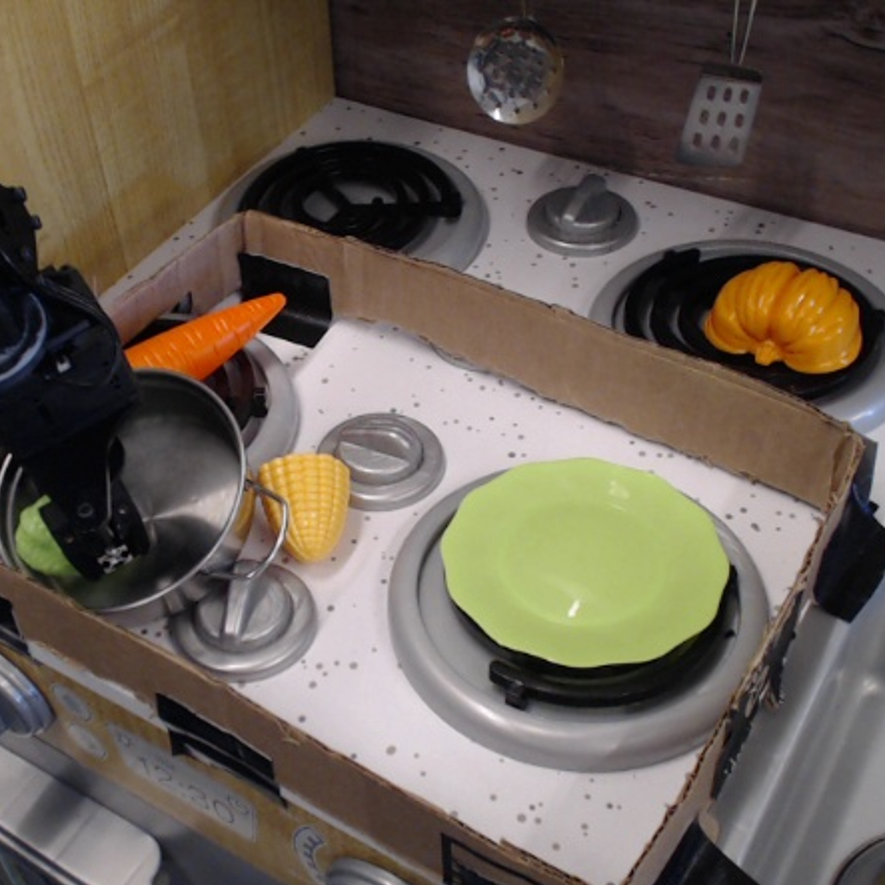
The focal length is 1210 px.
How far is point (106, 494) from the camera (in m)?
0.388
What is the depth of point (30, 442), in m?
0.391
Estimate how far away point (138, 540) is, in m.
0.425
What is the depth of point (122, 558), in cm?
40.1
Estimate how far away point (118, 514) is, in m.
0.405
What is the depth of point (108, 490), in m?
0.403
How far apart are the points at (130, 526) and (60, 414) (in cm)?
4.8
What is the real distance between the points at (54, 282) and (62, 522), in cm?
7.8
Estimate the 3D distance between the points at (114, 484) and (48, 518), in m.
0.024
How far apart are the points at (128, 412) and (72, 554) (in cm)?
5.2
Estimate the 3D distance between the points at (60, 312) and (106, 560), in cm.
8.2
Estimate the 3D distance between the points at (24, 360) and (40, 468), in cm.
4.7
